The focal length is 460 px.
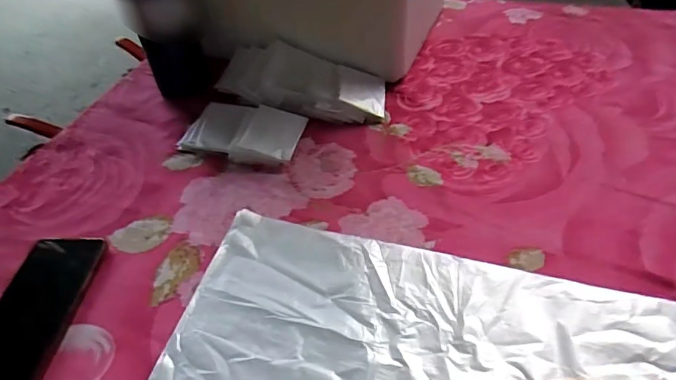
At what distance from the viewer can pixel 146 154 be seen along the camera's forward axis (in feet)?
1.849

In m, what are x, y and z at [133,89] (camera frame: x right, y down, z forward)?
(-0.302, -0.149, 0.678)

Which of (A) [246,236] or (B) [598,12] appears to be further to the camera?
(B) [598,12]

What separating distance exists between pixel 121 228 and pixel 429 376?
343 mm

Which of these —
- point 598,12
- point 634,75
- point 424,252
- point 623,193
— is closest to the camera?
point 424,252

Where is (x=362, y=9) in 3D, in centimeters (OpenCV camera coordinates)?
(3.6, -26.2, 66.5)

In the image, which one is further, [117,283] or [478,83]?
[478,83]

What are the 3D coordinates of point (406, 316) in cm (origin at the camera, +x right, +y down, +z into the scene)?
(5.8, 10.6, 38.4)

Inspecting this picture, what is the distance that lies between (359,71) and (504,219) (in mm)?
287

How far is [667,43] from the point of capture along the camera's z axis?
65.8 cm

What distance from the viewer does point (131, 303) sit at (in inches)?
16.54

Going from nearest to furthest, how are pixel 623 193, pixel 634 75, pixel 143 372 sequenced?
pixel 143 372 < pixel 623 193 < pixel 634 75

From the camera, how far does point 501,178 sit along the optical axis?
1.630 ft

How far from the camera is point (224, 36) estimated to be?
646 millimetres

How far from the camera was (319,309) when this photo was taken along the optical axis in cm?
39.3

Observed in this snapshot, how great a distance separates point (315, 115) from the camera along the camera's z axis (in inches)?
22.80

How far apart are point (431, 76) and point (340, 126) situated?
0.167m

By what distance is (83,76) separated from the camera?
198.9 centimetres

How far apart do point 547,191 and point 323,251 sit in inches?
9.67

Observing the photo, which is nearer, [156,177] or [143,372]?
[143,372]

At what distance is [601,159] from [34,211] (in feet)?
2.076

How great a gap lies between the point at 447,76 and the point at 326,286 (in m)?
0.371

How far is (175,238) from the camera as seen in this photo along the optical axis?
47.2 cm
